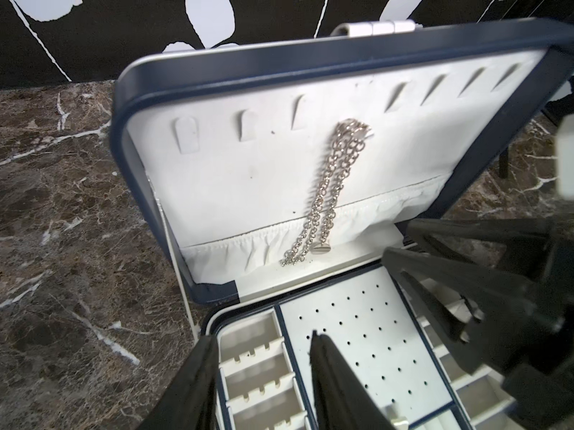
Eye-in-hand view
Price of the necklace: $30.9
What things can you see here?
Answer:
There is an open case with a white lining, a silver chain, a marbled surface and some dark gripper fingers.
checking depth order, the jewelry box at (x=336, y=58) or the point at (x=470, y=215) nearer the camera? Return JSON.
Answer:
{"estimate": "jewelry box at (x=336, y=58)"}
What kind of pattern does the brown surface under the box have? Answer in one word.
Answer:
Marbled
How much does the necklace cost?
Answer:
The necklace costs $30.9.
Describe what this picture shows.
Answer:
A robot's dark gripper fingers are near an open navy and white jewelry box with a silver chain hanging inside its lid.
